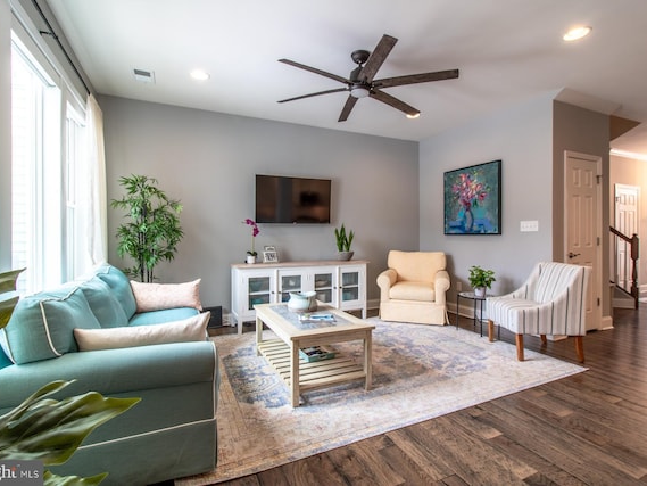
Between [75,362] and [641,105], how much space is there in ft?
19.0

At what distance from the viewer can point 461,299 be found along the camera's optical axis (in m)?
4.84

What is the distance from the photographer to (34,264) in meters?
2.41

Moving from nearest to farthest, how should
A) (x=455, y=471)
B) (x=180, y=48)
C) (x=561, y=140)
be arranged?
(x=455, y=471)
(x=180, y=48)
(x=561, y=140)

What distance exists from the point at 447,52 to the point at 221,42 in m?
1.87

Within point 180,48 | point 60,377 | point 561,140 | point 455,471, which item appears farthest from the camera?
point 561,140

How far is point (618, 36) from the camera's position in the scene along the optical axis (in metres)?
2.55

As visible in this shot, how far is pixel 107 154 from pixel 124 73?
984 mm

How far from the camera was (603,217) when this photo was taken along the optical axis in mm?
4127

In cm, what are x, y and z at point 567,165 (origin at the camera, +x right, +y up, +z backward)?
(277, 88, -375)

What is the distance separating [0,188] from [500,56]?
11.7 feet

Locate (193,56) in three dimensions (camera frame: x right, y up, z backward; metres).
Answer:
(-1.13, 1.62, -2.94)

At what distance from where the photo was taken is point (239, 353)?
10.6ft

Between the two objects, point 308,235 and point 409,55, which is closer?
point 409,55

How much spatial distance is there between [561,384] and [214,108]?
4503 mm

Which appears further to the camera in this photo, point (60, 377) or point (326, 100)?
point (326, 100)

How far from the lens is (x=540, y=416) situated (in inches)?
82.8

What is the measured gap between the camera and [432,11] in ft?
7.52

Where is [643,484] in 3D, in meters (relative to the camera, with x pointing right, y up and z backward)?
(1.48, -1.12, -1.52)

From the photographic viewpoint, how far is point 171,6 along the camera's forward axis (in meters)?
2.29

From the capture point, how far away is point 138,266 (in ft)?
12.6

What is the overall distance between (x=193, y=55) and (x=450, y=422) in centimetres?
344
